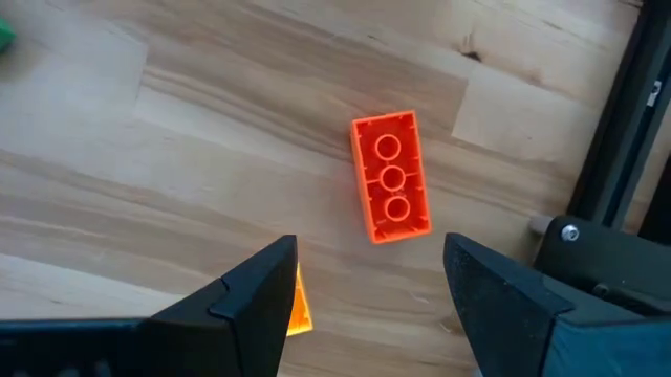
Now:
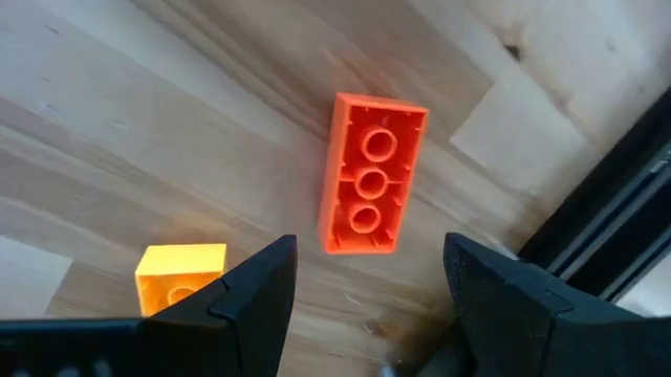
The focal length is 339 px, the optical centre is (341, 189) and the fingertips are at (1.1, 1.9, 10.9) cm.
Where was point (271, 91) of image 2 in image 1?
[306, 139]
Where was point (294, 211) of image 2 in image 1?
[345, 223]
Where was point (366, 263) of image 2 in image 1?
[416, 258]
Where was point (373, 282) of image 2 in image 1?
[432, 276]
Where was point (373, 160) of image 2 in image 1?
[386, 159]
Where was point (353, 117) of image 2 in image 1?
[361, 132]
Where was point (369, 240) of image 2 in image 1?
[408, 227]
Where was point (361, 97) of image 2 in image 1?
[364, 118]
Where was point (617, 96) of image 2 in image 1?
[583, 60]
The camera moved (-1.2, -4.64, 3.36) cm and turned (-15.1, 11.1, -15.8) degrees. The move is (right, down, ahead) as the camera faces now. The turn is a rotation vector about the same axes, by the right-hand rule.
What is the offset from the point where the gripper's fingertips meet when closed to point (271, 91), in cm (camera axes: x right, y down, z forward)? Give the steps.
Same point in image 1: (306, 139)
Lens distortion: small
Corrected for the turn = (306, 139) rotated by (15.1, -11.1, 15.8) degrees = (262, 20)
Shift in y = 20 - 91 = -71 px
Pixels from centre = 20 - 189 = -169 px
Depth = (focal length · move down - pixels from centre · move ahead) / shift = (339 · (-4.64) - (-169) · 3.36) / (-71) = (-1572.96 - (-567.84)) / (-71) = -1005.12 / (-71) = 14.2 cm
Right of the camera = (x - centre x) · depth / focal length = (271 - 341) · 14.2 / 339 = -2.9 cm
Down from the camera = (y - centre y) · depth / focal length = (91 - 189) · 14.2 / 339 = -4.1 cm
From the fingertips = (right, down, depth) - fingertips = (-2.9, -4.1, 14.2) - (1.1, 1.9, 10.9) = (-4.0, -6.0, 3.3) cm
Would the fingertips close on that exact spot? no
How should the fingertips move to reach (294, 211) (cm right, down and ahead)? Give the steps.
Same point in image 1: (345, 223)
Lens distortion: small
Corrected for the turn = (345, 223) rotated by (15.1, -11.1, 15.8) degrees = (282, 124)
Shift in y = 124 - 211 = -87 px
Pixels from centre = 124 - 189 = -65 px
Depth = (focal length · move down - pixels from centre · move ahead) / shift = (339 · (-4.64) - (-65) · 3.36) / (-87) = (-1572.96 - (-218.4)) / (-87) = -1354.56 / (-87) = 15.6 cm
Right of the camera = (x - centre x) · depth / focal length = (294 - 341) · 15.6 / 339 = -2.2 cm
Down from the camera = (y - centre y) · depth / focal length = (211 - 189) · 15.6 / 339 = 1.0 cm
From the fingertips = (right, down, depth) - fingertips = (-2.2, 1.0, 15.6) - (1.1, 1.9, 10.9) = (-3.3, -0.9, 4.7) cm
Would the fingertips close on that exact spot? no
